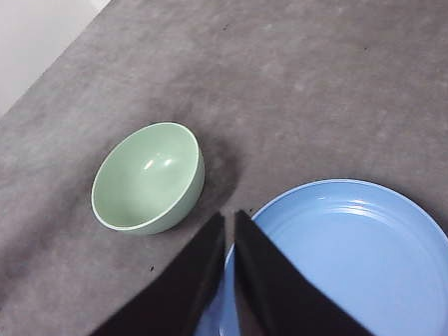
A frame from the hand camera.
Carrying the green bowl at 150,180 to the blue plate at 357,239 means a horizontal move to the right in the frame.
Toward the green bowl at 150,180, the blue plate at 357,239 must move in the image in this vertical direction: up.
